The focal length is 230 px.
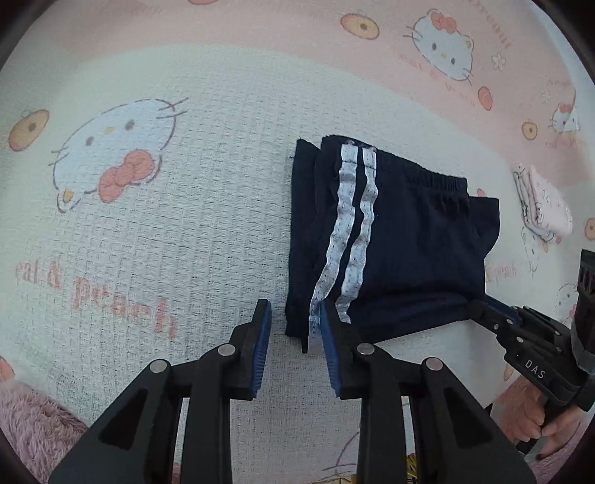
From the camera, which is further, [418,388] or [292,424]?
[292,424]

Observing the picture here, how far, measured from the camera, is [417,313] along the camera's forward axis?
13.6cm

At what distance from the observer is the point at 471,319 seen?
161mm

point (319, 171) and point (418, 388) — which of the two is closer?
point (418, 388)

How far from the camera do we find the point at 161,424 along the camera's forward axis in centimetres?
4.6

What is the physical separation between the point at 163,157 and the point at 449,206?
0.738ft

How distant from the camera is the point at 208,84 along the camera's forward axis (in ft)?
0.508

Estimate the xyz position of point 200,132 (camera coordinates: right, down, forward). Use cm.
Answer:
(-6.9, -8.4, 14.3)

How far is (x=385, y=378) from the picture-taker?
0.062m

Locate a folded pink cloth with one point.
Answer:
(547, 208)

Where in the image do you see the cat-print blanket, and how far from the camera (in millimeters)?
(186, 241), 127 millimeters

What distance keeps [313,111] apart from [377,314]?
164 mm

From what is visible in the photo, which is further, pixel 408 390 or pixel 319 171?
pixel 319 171

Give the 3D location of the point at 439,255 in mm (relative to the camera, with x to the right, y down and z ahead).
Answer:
(107, 6, 145)

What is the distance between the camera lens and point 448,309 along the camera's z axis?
143 mm

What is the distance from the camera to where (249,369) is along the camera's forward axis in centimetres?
7.2

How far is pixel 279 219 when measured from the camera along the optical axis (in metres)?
0.140

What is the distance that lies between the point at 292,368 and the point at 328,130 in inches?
6.78

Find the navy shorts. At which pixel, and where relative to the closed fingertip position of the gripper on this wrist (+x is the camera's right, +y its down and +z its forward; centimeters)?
(402, 252), offset (6.9, -3.1, 0.3)

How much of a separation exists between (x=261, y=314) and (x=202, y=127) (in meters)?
0.137
